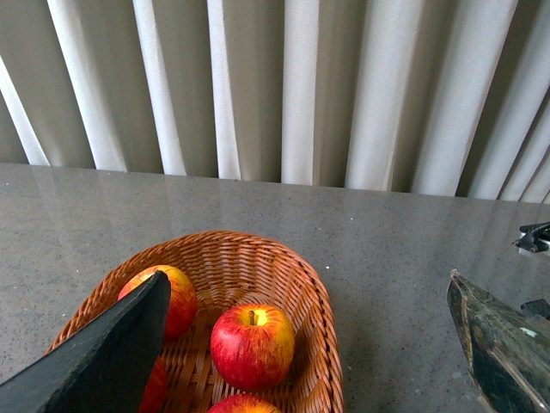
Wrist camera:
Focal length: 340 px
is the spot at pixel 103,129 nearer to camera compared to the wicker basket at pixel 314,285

Nope.

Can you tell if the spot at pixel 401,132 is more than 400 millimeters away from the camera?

Yep.

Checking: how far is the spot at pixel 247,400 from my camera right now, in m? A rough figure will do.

0.24

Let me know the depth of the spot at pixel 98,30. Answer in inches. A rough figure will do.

23

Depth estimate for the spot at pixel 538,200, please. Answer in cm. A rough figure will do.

63

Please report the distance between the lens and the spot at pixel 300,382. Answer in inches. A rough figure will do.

12

